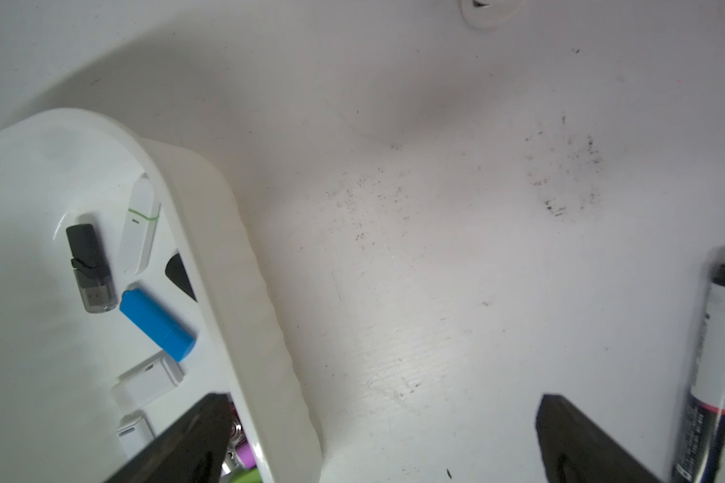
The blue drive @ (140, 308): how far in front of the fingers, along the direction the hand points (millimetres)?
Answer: 97 millimetres
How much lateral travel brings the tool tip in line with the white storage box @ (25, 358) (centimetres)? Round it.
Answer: 22 centimetres left
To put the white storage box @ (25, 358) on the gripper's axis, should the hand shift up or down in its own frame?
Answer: down
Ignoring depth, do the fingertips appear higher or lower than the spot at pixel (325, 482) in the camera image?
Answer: higher
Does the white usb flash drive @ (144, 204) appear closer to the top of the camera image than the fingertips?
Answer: yes
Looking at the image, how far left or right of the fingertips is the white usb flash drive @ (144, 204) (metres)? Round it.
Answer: 0.14 metres left
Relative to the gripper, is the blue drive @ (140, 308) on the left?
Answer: yes
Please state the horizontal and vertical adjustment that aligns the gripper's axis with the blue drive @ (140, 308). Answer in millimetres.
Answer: 147 millimetres left; 45 millimetres down
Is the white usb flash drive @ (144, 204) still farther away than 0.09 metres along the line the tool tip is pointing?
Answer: yes
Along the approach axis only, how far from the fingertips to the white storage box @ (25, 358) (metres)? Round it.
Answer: 0.08 metres
